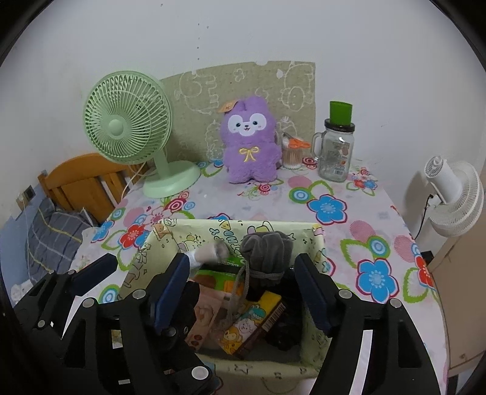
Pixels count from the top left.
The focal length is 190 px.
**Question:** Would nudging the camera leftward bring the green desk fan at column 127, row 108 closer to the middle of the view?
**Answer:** yes

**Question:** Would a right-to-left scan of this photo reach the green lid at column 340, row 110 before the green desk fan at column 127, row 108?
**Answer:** yes

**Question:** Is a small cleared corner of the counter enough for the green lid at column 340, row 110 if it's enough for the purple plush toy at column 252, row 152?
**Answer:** yes

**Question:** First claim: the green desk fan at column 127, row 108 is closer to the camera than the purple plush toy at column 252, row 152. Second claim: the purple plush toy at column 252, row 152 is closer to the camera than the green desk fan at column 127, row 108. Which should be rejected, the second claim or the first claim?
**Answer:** the second claim

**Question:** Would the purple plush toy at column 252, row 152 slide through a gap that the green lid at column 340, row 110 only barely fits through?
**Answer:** no

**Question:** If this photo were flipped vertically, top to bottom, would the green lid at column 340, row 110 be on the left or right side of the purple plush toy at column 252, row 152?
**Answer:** right

